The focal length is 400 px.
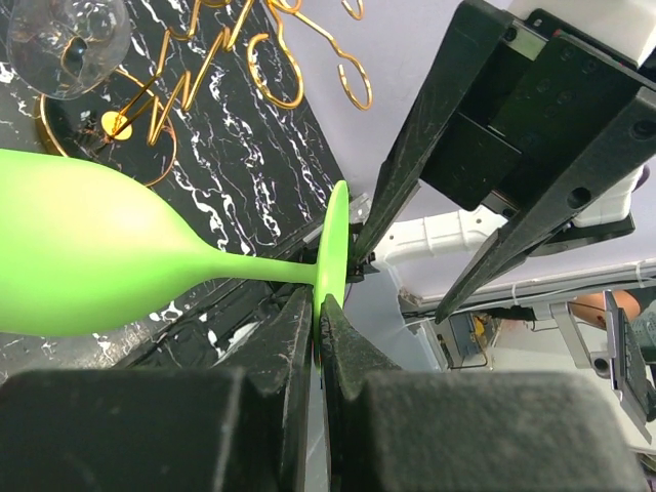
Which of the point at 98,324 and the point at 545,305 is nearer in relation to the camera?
the point at 98,324

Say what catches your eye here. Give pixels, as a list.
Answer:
- glass bowl (93, 257)

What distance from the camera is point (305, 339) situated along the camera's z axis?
97mm

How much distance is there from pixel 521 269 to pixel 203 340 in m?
0.621

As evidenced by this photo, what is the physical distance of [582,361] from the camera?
84.3cm

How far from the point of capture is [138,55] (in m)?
0.542

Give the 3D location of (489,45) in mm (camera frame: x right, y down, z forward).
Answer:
(70, -84, 165)

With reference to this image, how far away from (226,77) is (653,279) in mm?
795

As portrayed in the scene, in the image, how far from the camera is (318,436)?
0.636 meters

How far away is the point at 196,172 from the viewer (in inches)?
22.51

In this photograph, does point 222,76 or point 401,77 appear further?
point 401,77

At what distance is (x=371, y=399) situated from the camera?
0.033m

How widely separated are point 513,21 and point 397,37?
646mm

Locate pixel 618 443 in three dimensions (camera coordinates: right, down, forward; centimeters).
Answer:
(2.3, 1.5, 3.0)

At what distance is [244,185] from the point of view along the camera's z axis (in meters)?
0.640

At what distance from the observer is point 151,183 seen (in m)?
0.494

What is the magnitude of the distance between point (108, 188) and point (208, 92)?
0.530m

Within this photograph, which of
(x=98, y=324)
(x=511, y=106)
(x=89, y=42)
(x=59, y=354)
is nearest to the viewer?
(x=98, y=324)
